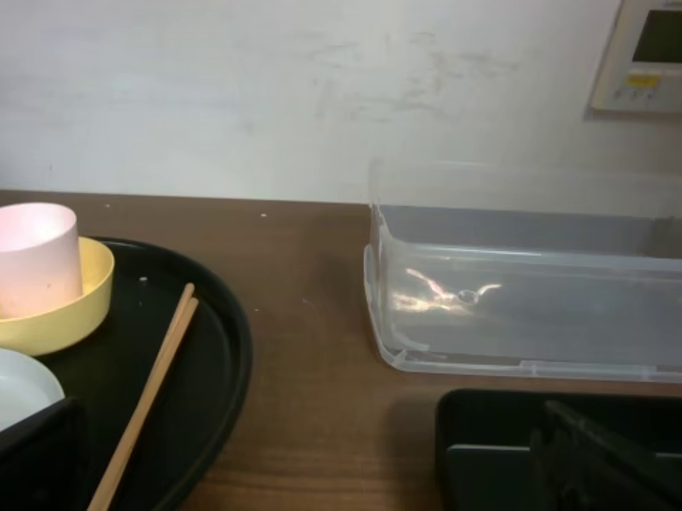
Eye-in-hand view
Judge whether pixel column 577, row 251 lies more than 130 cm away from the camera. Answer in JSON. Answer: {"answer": false}
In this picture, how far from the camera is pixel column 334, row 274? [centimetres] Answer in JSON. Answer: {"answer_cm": 46.8}
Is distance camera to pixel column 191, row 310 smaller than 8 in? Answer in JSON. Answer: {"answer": false}
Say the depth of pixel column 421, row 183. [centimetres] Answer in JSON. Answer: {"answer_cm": 46.7}
